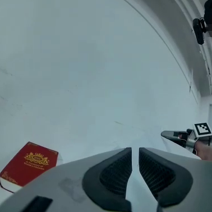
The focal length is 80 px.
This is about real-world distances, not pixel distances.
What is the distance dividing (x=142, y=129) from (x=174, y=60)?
106.6 centimetres

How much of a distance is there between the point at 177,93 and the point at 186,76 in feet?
1.967

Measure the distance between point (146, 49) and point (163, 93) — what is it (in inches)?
18.65

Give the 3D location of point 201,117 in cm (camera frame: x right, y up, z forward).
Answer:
(257.6, -32.5, 135.8)

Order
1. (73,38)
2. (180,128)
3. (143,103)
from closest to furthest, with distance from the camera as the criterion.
(73,38), (143,103), (180,128)

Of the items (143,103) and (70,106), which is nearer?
(70,106)

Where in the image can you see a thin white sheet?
[142,205]

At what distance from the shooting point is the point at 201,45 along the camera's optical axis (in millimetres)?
640

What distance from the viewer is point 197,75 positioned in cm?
131.6

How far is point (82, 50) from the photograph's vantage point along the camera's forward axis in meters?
0.452

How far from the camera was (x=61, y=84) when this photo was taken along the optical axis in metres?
0.431

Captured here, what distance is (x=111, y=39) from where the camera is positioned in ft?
1.659

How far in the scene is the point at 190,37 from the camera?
3.349 feet

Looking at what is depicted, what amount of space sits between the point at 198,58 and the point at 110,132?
9.439ft

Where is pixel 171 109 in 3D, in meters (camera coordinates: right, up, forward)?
(0.767, -0.045, 0.796)

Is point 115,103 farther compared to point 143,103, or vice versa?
point 143,103

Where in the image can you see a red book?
(27,166)

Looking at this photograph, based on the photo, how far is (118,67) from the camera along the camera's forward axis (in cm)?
53.7

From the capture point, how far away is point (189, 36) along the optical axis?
1.023m
